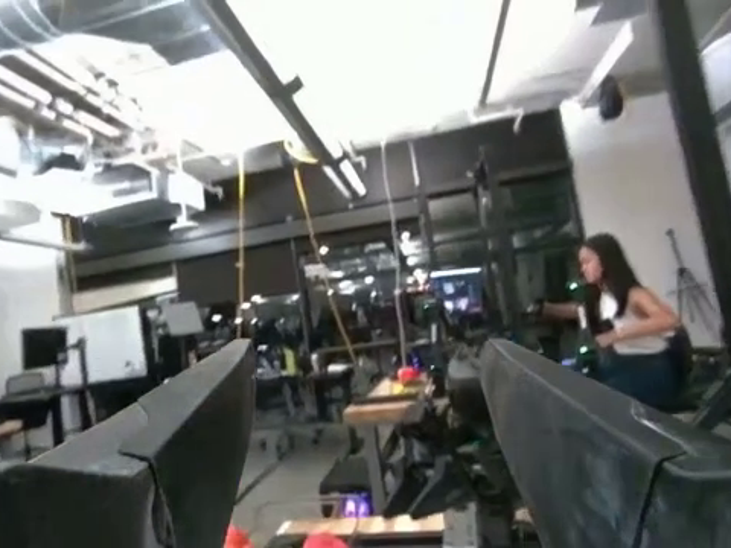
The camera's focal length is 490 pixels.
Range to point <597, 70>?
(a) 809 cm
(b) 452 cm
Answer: b
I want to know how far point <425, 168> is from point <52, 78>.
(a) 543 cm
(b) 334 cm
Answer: b
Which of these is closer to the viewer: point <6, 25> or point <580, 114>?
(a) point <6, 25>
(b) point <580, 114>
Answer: a
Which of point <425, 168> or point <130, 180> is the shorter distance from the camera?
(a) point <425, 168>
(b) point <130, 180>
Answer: b
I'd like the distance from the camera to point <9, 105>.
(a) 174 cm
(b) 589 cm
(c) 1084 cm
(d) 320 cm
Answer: d
